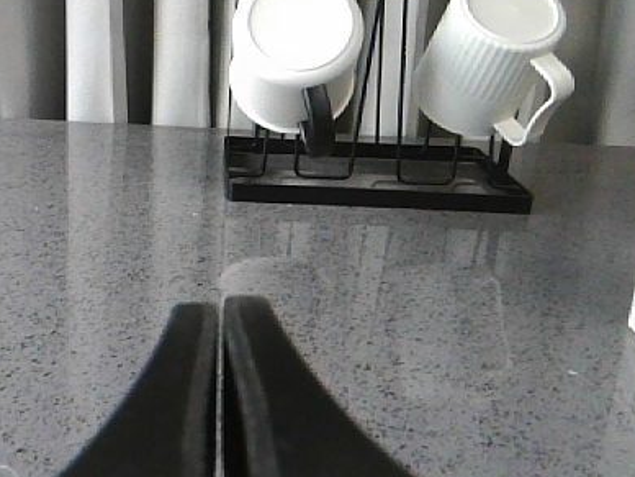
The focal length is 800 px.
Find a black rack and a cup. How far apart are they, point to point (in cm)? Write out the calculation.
Black rack: at (373, 171), depth ≈ 65.8 cm
Cup: at (501, 25), depth ≈ 53.1 cm
Difference in the image plane ≈ 11.5 cm
Depth difference = 65.8 - 53.1 = 12.7 cm
Total distance = sqrt(difference in the image plane^2 + depth difference^2) = sqrt(11.5^2 + 12.7^2) = 17.1 cm
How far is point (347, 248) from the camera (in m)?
0.51
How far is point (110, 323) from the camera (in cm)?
40.2
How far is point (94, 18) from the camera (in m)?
0.75
